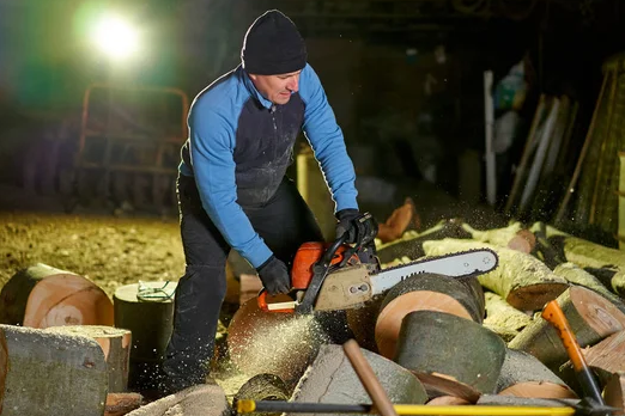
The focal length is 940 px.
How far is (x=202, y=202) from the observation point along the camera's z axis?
441 centimetres

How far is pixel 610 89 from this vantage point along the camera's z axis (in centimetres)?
980

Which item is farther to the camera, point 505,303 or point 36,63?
point 36,63

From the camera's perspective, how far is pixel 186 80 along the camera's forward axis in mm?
13844

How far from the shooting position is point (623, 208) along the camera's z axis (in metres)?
7.69

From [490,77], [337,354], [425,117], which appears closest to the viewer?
[337,354]

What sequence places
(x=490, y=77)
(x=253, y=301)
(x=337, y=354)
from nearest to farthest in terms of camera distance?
(x=337, y=354), (x=253, y=301), (x=490, y=77)

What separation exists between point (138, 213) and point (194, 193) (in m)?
7.07

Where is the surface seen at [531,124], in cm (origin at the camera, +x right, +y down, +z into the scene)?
(272, -103, 1165)

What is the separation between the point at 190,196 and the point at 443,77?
9.63 metres

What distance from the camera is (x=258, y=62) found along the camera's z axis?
4234 mm

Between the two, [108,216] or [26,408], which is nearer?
[26,408]

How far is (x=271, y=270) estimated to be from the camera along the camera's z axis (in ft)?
14.3

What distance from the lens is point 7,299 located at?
223 inches

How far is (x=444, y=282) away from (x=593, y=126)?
5838mm

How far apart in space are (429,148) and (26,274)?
28.2 feet

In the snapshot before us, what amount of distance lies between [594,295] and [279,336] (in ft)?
5.62

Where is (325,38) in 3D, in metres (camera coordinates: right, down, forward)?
(0.18, -2.49, 13.77)

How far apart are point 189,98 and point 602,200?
22.1 feet

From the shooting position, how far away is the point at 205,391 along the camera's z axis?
13.3ft

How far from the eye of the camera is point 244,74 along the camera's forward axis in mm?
4387

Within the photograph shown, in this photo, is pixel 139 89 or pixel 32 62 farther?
pixel 32 62

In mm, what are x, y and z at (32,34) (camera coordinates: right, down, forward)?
(-4748, -2959, 15971)
